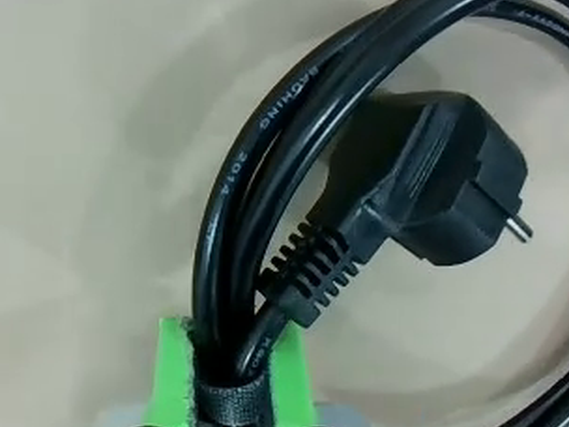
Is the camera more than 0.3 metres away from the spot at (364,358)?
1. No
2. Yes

1.

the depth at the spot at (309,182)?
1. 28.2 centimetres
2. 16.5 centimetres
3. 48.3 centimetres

2.

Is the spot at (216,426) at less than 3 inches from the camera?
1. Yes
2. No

2.

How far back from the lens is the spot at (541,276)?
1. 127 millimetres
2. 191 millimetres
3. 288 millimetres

2.

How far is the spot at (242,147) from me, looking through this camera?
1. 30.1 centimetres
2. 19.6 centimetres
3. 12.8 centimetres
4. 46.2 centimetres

3.

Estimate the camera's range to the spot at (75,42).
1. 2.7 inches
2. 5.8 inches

2.

